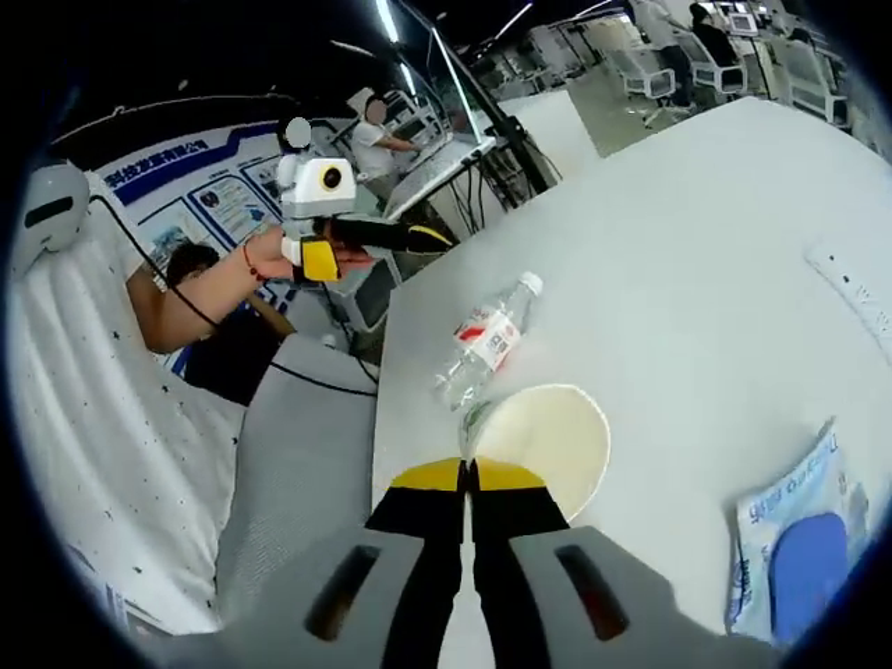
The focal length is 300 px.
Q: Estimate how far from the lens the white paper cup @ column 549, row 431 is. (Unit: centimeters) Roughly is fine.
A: 12 cm
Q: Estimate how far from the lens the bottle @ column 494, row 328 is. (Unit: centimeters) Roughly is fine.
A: 30 cm
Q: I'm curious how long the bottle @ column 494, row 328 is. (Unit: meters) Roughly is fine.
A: 0.17 m
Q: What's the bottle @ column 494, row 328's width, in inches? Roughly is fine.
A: 2 in
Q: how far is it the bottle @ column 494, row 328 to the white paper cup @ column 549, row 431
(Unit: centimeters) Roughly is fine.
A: 19 cm
